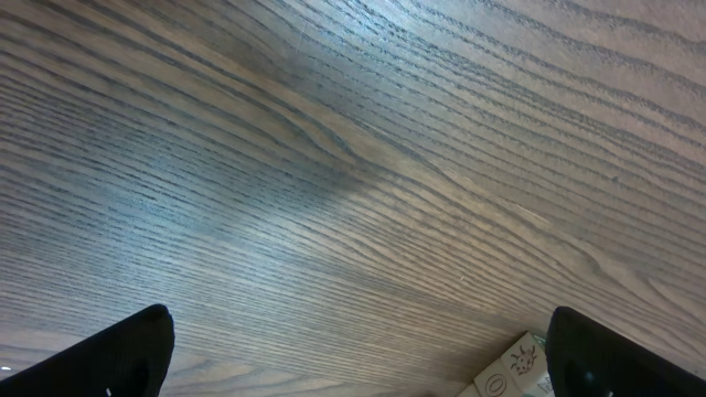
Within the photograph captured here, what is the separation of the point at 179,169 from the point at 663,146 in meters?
0.250

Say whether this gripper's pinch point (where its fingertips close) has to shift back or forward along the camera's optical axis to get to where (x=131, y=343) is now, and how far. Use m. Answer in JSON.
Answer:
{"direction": "back", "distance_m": 0.018}

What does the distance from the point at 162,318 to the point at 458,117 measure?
5.40 inches

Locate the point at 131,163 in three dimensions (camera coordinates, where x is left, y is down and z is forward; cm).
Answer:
(8.9, -1.4, 14.2)

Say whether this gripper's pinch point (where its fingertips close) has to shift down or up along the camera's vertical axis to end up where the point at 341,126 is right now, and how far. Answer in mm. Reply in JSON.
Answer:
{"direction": "up", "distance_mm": 65}

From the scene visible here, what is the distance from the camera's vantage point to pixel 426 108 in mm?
157

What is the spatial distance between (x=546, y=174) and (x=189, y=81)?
0.577ft

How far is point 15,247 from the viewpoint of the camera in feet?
0.489

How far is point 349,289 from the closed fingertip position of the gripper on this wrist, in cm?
10.9

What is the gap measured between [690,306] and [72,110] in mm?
431

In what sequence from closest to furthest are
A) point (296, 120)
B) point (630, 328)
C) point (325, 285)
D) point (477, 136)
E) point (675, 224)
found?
point (296, 120) < point (477, 136) < point (325, 285) < point (675, 224) < point (630, 328)

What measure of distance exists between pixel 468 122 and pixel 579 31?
60 mm

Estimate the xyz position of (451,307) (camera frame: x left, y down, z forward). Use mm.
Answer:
(-62, 69, 230)

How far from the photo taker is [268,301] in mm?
194

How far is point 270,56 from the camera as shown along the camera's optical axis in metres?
0.133

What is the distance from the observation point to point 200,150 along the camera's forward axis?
0.477 ft

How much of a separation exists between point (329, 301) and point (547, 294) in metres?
0.153

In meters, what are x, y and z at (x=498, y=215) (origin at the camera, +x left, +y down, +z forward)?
(-0.079, 0.009, 0.197)

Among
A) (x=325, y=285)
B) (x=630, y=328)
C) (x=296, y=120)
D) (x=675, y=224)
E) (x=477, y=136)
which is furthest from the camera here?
(x=630, y=328)

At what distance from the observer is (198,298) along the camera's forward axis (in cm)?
18.3

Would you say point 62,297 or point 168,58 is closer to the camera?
point 168,58

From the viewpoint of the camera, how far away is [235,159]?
0.493 feet

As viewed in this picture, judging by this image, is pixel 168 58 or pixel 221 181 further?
pixel 221 181

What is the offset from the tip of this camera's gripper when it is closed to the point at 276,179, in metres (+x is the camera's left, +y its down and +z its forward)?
(0.034, -0.043, 0.064)

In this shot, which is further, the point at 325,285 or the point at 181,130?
the point at 325,285

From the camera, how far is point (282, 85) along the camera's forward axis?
13.9 cm

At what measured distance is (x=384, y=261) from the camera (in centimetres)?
19.7
